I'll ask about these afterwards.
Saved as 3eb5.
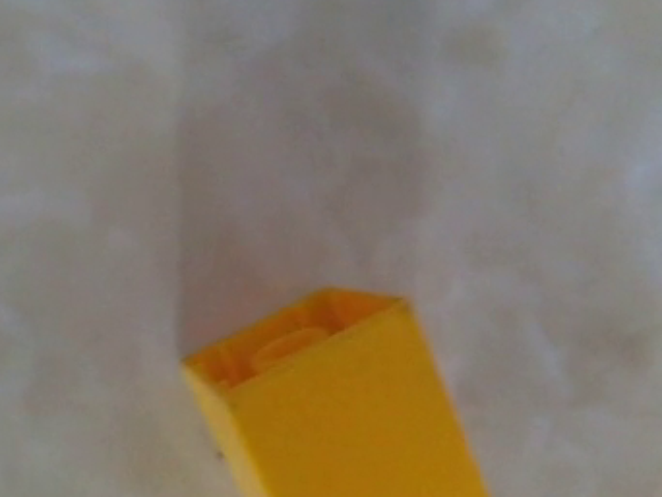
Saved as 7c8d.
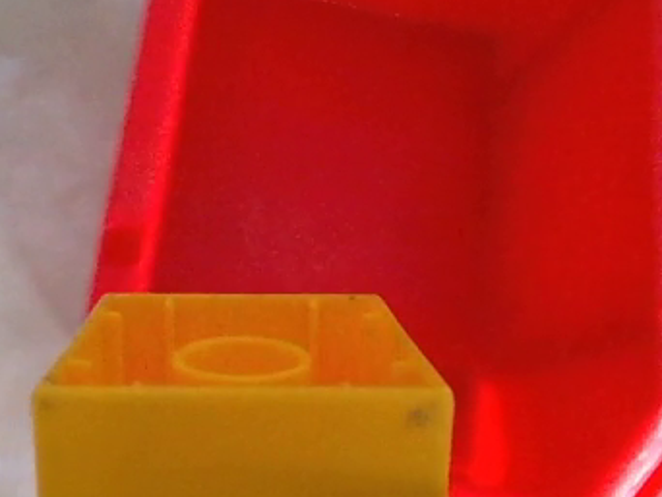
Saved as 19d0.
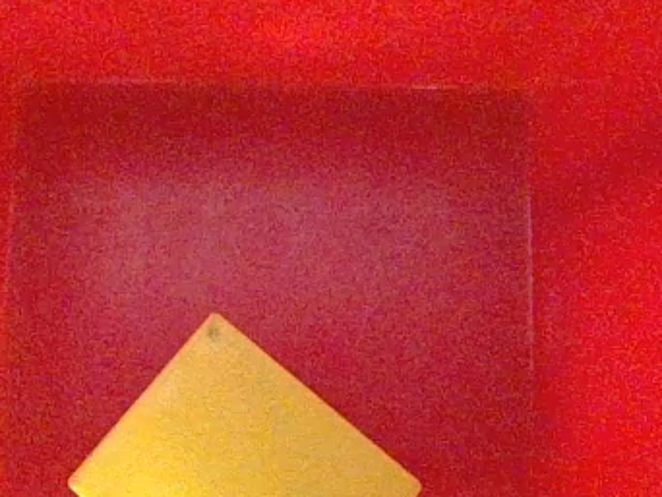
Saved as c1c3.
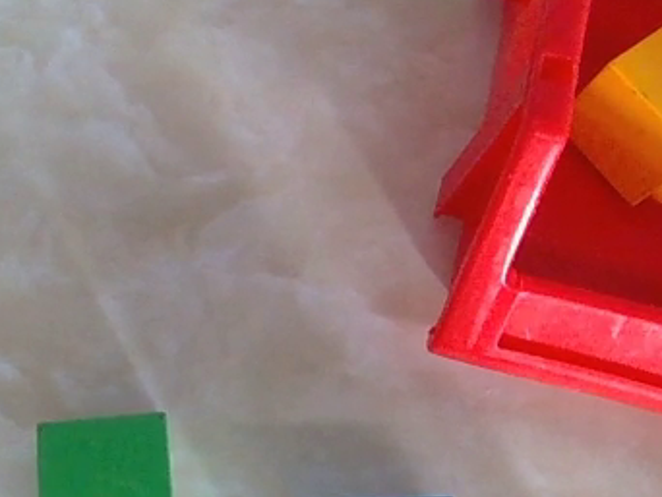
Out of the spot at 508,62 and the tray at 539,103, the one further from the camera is the spot at 508,62.
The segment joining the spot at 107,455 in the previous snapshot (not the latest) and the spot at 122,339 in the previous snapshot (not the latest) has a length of 3.7 centimetres.
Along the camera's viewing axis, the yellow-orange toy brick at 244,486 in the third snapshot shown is 10.3 centimetres out.
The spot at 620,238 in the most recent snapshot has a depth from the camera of 25.9 centimetres.
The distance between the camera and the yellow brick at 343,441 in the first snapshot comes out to 11.1 centimetres.
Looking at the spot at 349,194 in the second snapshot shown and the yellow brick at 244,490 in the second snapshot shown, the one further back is the spot at 349,194 in the second snapshot shown.
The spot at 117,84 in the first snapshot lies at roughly 12.9 centimetres from the camera.
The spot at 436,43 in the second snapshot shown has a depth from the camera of 25.6 centimetres.
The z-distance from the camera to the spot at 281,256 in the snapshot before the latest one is 14.1 centimetres.
